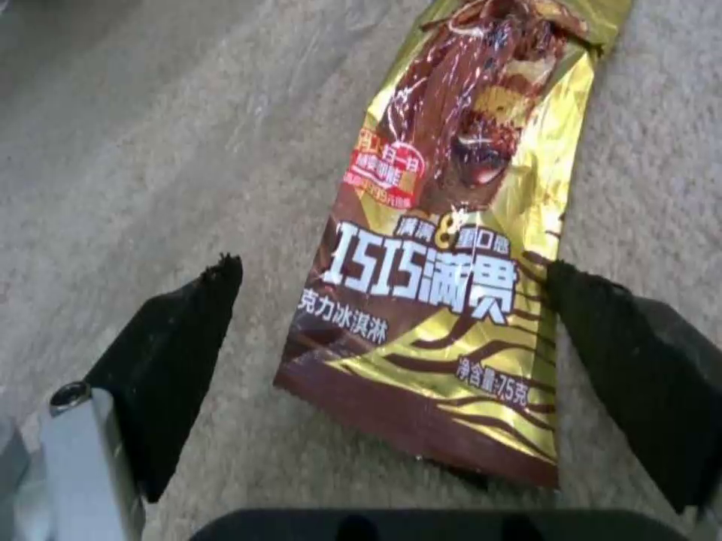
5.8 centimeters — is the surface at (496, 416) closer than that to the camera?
No
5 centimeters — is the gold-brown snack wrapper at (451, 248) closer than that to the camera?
No
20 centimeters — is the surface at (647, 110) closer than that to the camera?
Yes
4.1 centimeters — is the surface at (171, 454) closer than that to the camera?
No
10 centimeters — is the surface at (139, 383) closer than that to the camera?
Yes
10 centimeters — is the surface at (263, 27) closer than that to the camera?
No
